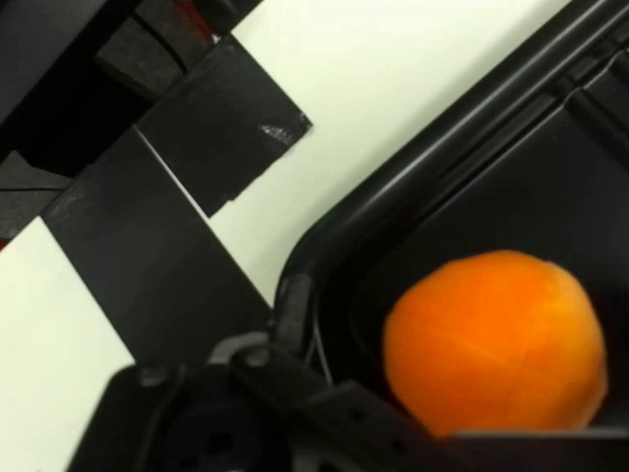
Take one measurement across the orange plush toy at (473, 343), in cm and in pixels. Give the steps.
Physical size ≈ 5.4 cm
Endpoints: (384, 348), (602, 337)
Apparent size = √((602 − 384)² + (348 − 337)²) = 218 px
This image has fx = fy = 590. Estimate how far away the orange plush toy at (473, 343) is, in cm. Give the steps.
Depth = focal length × physical size / apparent size = 590 × 5.4 / 218 = 14.6 cm
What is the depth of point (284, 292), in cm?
14.6
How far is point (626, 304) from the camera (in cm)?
17.4
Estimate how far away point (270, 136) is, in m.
0.21
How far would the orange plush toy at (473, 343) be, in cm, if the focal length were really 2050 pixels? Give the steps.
Depth = focal length × physical size / apparent size = 2050 × 5.4 / 218 = 50.8 cm
